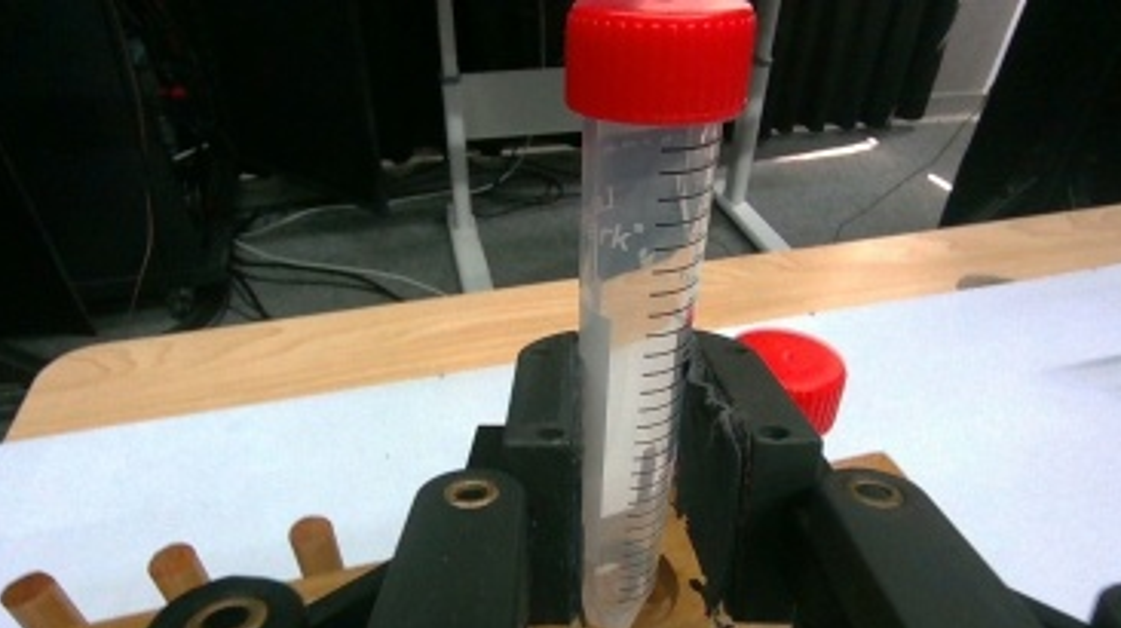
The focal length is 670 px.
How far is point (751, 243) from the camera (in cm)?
169.3
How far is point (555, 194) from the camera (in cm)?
189.0
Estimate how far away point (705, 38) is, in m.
0.06
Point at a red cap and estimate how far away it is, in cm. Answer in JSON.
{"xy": [656, 53], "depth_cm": 6.4}
